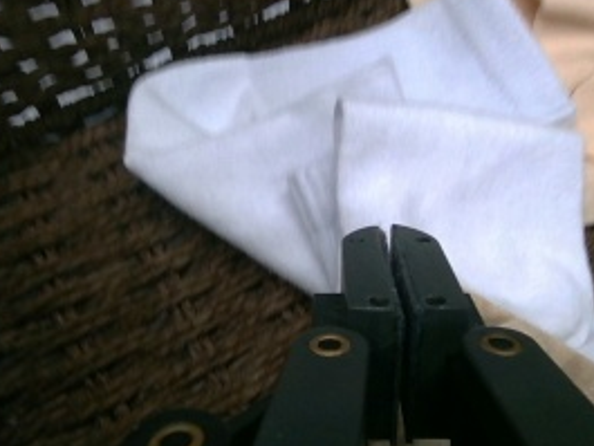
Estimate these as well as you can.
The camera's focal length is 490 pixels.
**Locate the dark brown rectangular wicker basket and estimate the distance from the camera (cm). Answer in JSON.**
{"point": [63, 308], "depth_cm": 15.5}

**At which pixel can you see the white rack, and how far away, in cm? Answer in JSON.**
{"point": null, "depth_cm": null}

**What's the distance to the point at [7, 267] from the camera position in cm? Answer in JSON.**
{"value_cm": 16.2}

